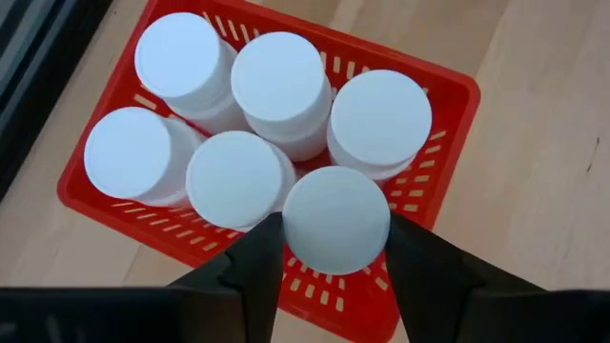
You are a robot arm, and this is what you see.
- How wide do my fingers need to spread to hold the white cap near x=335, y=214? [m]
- 0.033 meters.
